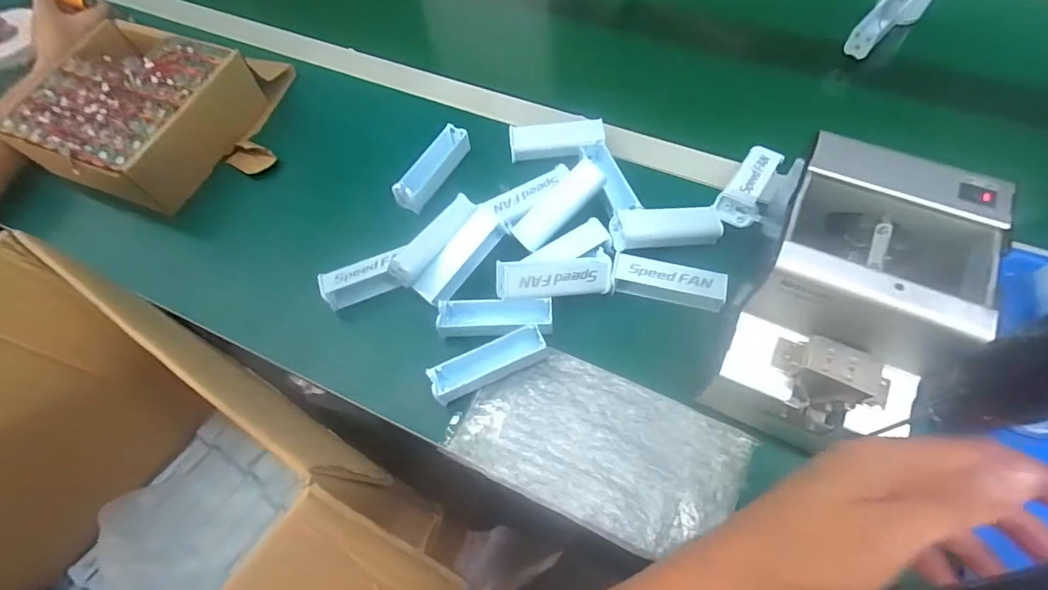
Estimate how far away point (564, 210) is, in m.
0.470
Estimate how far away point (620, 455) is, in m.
0.404
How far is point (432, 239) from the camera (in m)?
0.456
